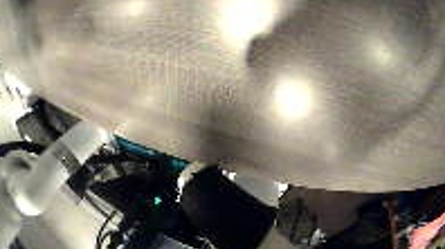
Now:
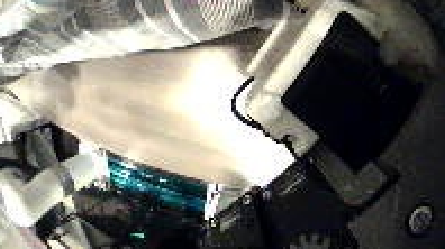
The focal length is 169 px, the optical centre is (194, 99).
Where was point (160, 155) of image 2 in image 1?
[150, 133]
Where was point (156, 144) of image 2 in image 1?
[141, 120]
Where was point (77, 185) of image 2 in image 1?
[82, 157]
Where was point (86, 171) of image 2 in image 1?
[88, 141]
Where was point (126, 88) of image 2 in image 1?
[86, 48]
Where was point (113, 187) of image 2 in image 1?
[122, 149]
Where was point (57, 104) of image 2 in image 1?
[38, 78]
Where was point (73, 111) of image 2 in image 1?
[51, 83]
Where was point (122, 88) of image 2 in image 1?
[82, 49]
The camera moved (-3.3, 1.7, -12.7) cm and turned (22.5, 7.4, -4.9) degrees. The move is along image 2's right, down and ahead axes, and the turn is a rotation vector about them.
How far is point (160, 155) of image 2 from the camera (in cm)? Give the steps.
Same point in image 1: (150, 133)
Lens distortion: small
With the camera's turn undone = (150, 133) rotated by (-22.5, -7.4, 4.9) degrees = (108, 210)
Parallax in y = 210 - 155 = 55 px
Pixels from centre = 210 - 99 = 111 px
Depth = (focal length · move down - pixels from centre · move ahead) / parallax = (169 · 1.7 - 111 · (-12.7)) / 55 = (287.3 - (-1409.7)) / 55 = 1697 / 55 = 30.9 cm
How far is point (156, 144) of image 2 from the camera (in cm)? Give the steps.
Same point in image 1: (141, 120)
Lens distortion: small
With the camera's turn undone = (141, 120) rotated by (-22.5, -7.4, 4.9) degrees = (101, 191)
Parallax in x = 101 - 156 = -55 px
Pixels from centre = 101 - 194 = -93 px
Depth = (focal length · move right - pixels from centre · move ahead) / parallax = (169 · (-3.3) - (-93) · (-12.7)) / (-55) = (-557.7 - 1181.1) / (-55) = -1738.8 / (-55) = 31.6 cm
